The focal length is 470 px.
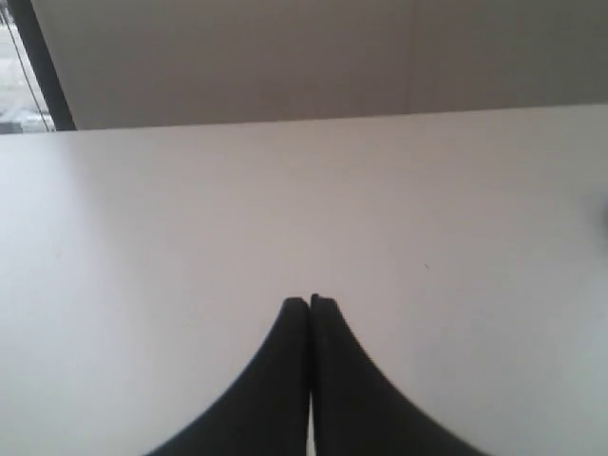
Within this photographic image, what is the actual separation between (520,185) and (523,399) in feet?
0.963

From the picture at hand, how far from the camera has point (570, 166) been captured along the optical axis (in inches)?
22.90

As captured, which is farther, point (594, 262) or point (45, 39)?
point (45, 39)

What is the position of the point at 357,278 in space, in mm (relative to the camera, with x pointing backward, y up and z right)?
(-423, -65, 50)

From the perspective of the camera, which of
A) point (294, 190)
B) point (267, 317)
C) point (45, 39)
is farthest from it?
point (45, 39)

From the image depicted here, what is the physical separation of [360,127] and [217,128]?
0.215m

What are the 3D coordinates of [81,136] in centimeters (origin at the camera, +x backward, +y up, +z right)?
(-68.6, 10.2, -32.2)

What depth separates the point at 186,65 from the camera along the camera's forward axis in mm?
741

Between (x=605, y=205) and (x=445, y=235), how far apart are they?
0.619 feet

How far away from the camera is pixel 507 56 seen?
78.6 cm

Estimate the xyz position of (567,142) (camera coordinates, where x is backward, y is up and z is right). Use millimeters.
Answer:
(-635, 86, 356)

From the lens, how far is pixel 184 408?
322mm

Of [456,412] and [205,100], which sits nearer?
[456,412]

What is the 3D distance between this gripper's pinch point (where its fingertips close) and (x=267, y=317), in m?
0.276

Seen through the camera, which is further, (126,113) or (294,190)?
(126,113)

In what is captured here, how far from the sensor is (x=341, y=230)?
48.5cm

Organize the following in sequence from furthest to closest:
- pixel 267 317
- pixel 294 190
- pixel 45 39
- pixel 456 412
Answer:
1. pixel 45 39
2. pixel 294 190
3. pixel 267 317
4. pixel 456 412

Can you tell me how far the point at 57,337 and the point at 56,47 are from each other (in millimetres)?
515

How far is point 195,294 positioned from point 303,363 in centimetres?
34.2

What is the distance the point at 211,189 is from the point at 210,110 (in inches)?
10.59

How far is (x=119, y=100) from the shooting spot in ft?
2.497

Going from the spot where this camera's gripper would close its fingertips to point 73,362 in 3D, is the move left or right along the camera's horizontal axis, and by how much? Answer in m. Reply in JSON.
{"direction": "left", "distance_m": 0.173}

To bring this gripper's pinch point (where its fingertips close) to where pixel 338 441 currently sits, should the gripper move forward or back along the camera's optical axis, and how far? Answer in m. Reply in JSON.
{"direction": "back", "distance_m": 0.058}

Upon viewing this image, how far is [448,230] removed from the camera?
0.481 m

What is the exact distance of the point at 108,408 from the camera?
323mm

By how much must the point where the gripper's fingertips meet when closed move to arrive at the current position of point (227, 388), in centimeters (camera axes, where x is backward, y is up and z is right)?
(-21.4, -9.7, -5.5)

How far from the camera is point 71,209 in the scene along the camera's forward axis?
20.71 inches
